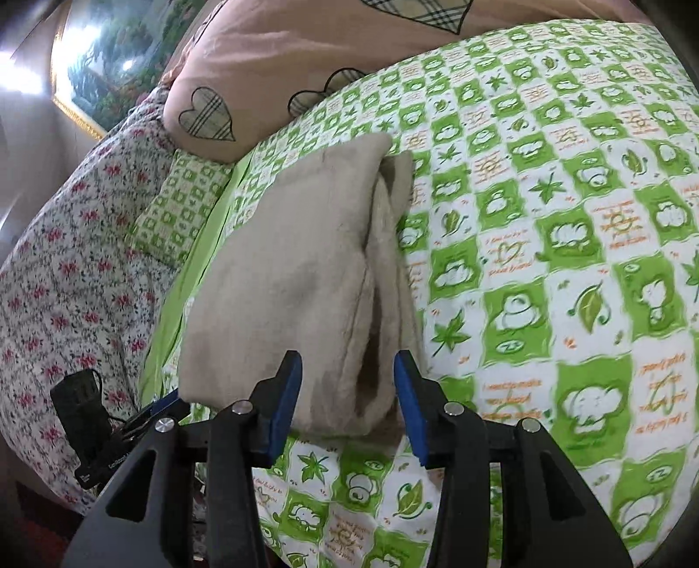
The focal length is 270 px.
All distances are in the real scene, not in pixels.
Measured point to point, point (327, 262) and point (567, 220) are 15.9 centimetres apart.
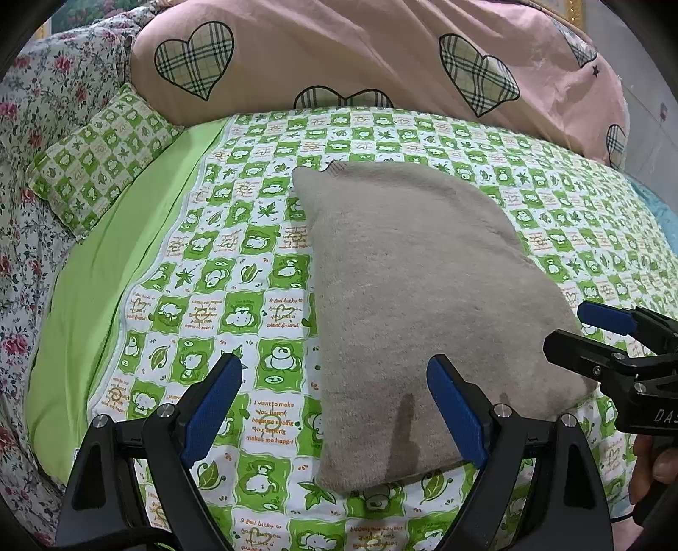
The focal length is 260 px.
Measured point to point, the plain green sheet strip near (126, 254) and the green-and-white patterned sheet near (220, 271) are 17.7 centimetres apart.
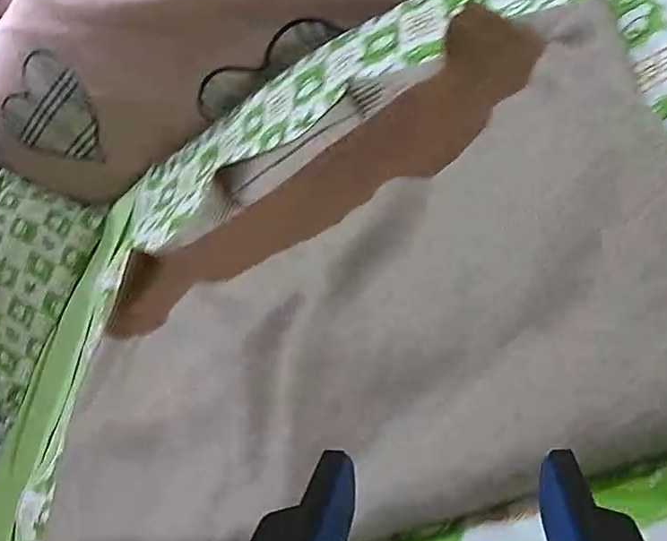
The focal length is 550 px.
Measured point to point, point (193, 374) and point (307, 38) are 37.4 centimetres apart.
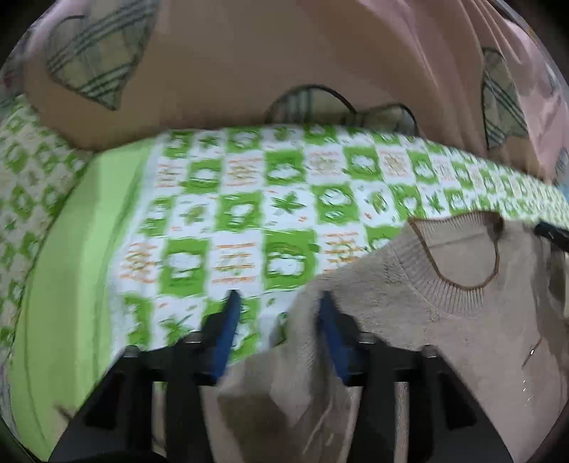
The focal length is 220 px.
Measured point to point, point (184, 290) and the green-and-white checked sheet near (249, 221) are 7.2 centimetres apart.
